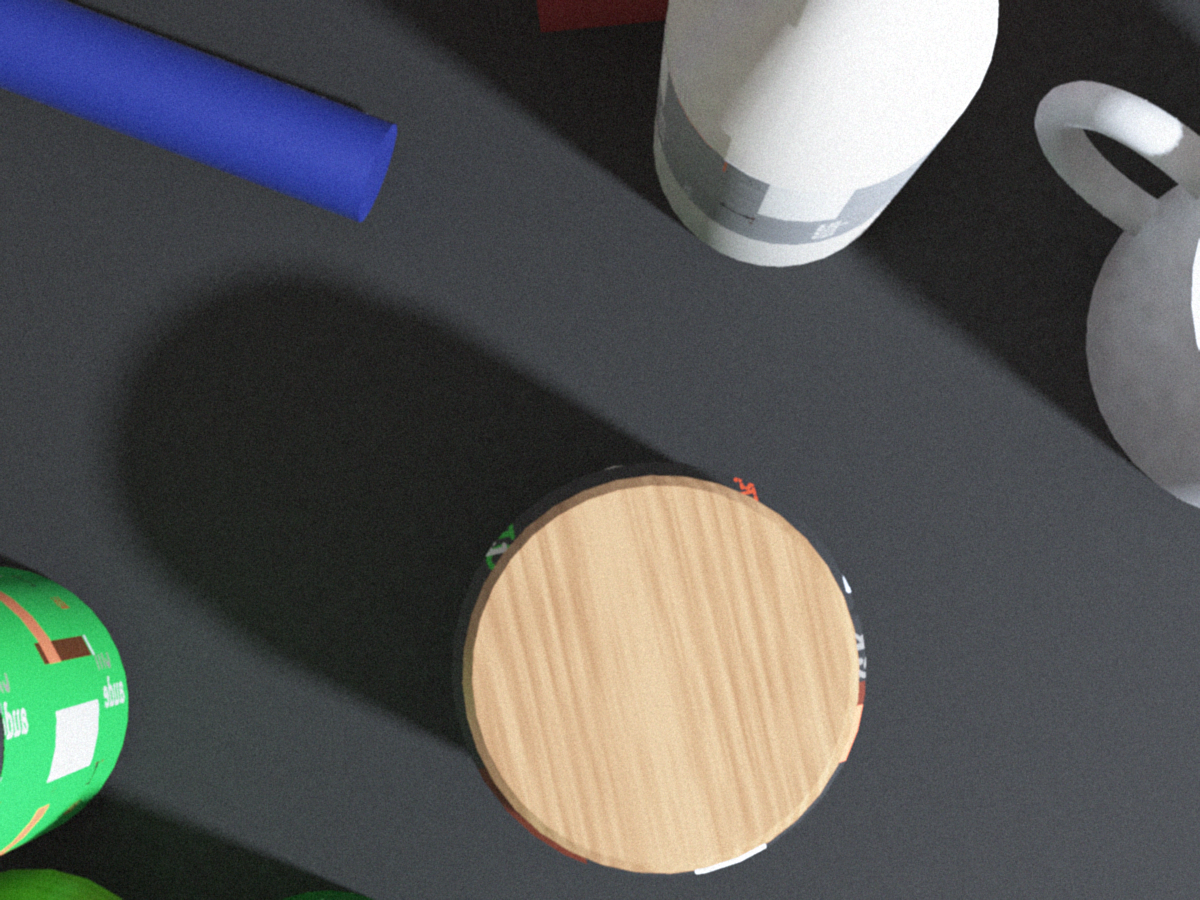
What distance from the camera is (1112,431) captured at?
553 millimetres

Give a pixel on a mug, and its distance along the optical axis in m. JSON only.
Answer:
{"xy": [1139, 276], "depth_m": 0.505}

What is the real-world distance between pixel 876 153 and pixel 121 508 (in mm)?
227

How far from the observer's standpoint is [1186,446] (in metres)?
0.499

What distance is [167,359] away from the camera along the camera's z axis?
556mm

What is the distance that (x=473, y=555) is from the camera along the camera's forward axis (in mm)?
554

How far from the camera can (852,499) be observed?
55.4 centimetres

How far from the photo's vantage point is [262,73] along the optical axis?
559 millimetres

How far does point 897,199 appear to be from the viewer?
0.557m

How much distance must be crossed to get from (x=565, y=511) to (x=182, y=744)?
0.505 feet

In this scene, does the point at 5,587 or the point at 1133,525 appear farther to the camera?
the point at 1133,525

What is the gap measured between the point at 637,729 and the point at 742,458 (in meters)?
0.126

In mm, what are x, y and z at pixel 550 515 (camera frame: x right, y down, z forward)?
(-10, 13, 445)

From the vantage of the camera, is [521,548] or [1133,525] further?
[1133,525]

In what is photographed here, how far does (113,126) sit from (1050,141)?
21.7cm

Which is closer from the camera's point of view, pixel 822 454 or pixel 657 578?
pixel 657 578

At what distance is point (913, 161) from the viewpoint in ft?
1.435

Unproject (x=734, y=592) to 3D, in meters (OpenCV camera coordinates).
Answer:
(0.026, 0.027, 0.444)
